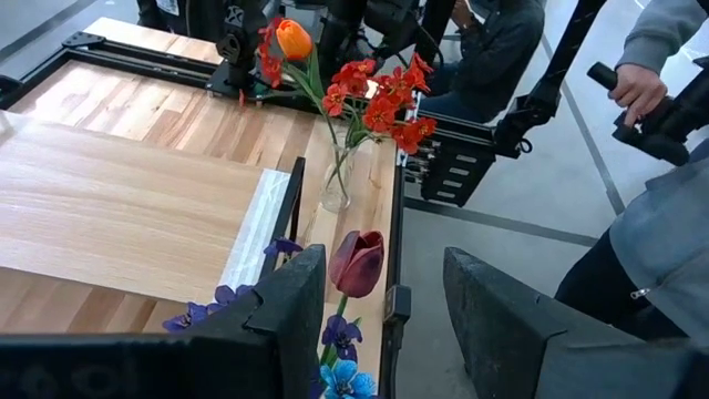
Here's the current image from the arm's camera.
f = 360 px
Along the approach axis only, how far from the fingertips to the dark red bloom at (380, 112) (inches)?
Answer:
Counting only the direction the gripper points, the dark red bloom at (380, 112) is ahead of the jaw tips by 12.7in.
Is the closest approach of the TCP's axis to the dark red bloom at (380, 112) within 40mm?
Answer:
Yes
